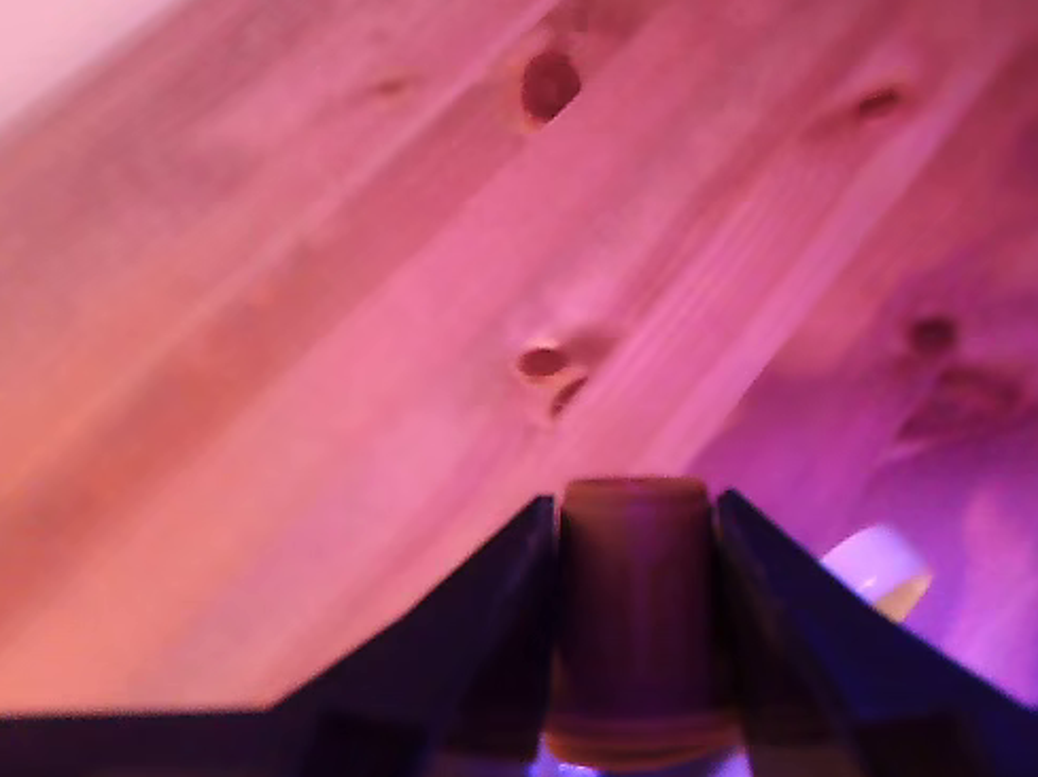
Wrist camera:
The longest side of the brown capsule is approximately 1.3 inches.
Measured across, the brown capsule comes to 0.7 inches.
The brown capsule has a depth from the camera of 4.4 inches.
